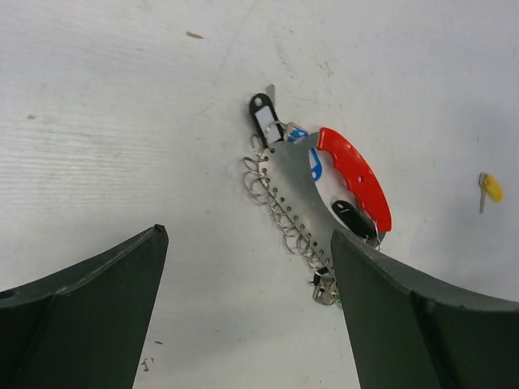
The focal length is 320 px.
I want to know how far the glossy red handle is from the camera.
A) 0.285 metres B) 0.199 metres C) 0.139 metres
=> A
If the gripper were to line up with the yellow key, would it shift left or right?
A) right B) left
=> A
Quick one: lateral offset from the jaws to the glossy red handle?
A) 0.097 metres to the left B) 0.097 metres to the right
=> B
